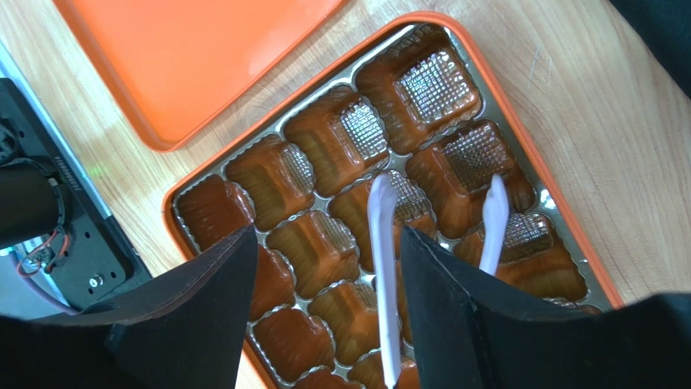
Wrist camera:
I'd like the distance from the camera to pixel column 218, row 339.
Estimated at 9.7cm.
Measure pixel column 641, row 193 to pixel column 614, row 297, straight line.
roughly 6.4cm
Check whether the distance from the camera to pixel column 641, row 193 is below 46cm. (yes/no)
yes
